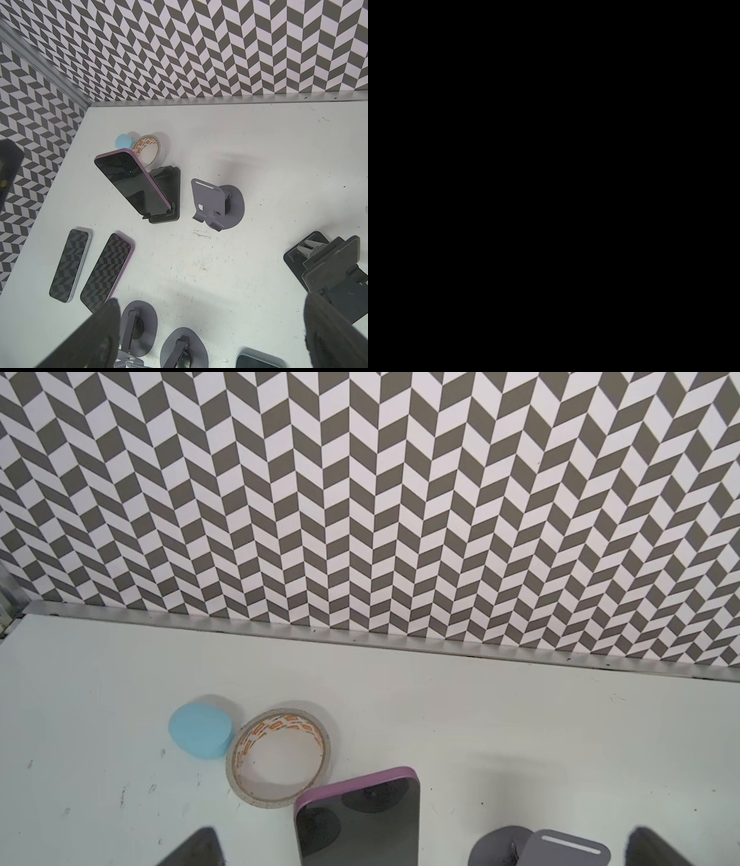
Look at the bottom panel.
How long is the blue disc seen at column 201, row 726 from one end to the other? Use centimetres. Just the number. -> 6.3
